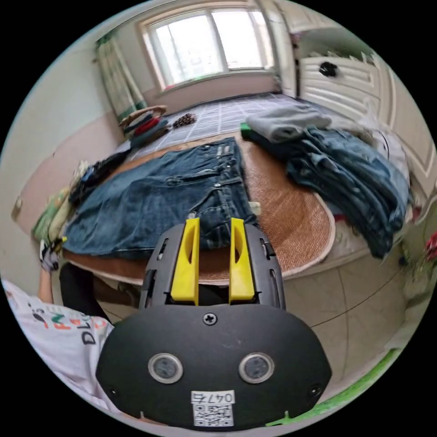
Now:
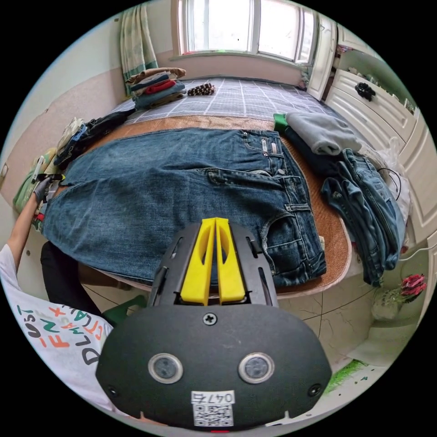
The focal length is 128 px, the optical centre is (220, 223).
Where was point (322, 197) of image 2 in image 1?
[289, 180]
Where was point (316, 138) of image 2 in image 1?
[269, 128]
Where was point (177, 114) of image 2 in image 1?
[164, 146]
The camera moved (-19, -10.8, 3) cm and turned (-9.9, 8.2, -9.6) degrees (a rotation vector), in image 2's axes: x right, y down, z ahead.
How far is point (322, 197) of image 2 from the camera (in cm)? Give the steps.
Same point in image 1: (289, 180)
Lens distortion: too large to triangulate
Depth ≈ 45.2 cm
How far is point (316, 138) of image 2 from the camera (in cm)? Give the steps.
Same point in image 1: (269, 128)
Lens distortion: too large to triangulate
Depth ≈ 39.9 cm
